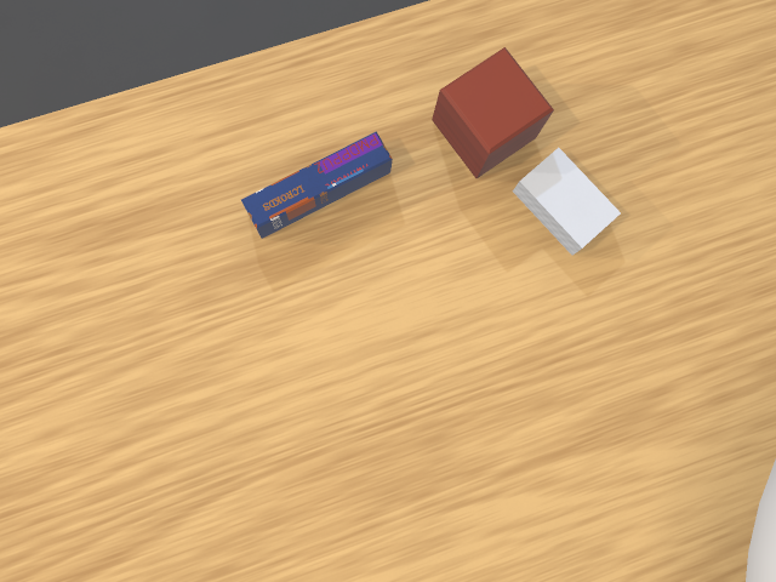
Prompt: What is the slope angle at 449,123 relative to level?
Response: Approximately 90 deg.

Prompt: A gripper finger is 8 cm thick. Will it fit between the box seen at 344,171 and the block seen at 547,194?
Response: No.

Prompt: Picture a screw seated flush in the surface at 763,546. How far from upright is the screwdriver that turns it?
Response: Approximately 78 deg.

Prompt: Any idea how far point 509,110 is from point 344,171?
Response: Approximately 6 cm.

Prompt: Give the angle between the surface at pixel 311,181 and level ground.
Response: Approximately 0 deg.

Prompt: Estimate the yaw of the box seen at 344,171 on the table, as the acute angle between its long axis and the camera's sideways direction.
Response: Approximately 29 deg.

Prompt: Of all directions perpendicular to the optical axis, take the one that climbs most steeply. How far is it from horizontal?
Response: Approximately 10 deg.

